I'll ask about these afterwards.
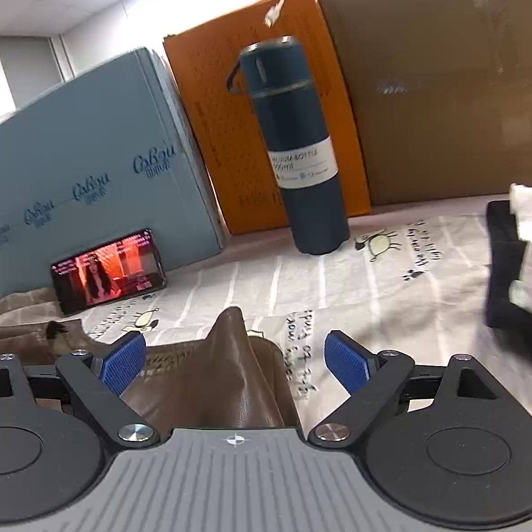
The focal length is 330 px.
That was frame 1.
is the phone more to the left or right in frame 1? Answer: Left
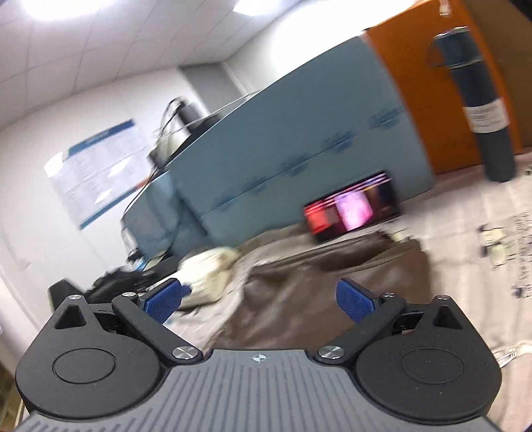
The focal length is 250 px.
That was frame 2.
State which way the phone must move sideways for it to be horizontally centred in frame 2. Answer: Left
